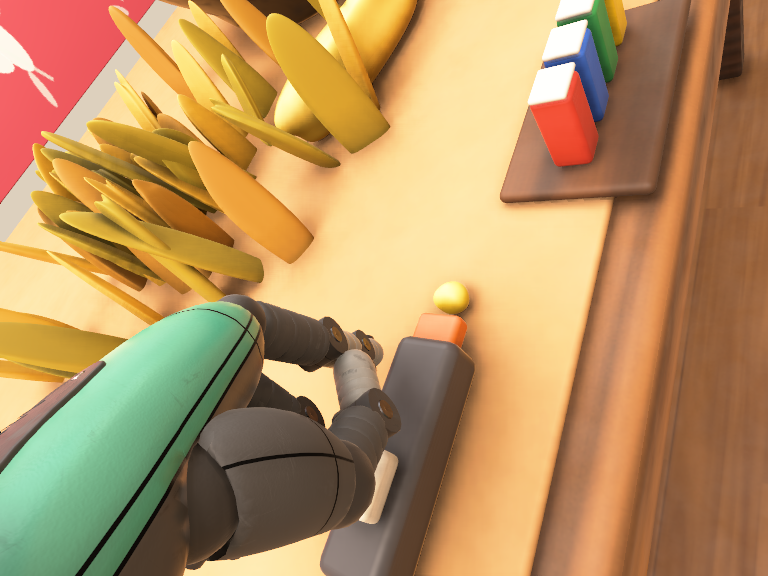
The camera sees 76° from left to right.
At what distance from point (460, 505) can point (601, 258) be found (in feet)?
0.442

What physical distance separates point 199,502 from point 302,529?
0.091ft

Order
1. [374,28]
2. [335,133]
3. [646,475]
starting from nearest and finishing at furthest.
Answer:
[646,475], [335,133], [374,28]

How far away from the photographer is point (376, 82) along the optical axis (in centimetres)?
43.5

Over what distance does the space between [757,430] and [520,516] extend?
776mm

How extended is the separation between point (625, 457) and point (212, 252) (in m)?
0.292

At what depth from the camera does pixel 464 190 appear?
0.306m

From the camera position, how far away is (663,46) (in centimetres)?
26.5

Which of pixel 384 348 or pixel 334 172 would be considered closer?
pixel 384 348

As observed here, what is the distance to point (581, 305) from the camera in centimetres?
22.6

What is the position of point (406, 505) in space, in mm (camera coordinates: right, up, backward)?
(9, -88, -196)

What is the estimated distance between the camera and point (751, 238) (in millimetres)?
898

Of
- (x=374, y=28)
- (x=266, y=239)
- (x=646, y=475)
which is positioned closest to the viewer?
(x=646, y=475)

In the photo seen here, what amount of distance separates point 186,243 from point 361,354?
22.3 cm

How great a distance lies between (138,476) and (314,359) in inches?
3.72

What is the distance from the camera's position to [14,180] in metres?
1.155

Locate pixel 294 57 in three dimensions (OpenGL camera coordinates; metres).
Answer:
(-0.059, 0.153, -0.324)

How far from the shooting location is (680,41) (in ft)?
0.862

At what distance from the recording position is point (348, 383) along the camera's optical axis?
16.8 cm

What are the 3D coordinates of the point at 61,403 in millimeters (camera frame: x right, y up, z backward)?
(-58, -21, -88)

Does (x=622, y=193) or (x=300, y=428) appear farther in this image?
(x=622, y=193)

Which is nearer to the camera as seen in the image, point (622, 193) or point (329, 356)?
point (329, 356)

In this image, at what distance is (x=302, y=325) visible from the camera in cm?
16.0
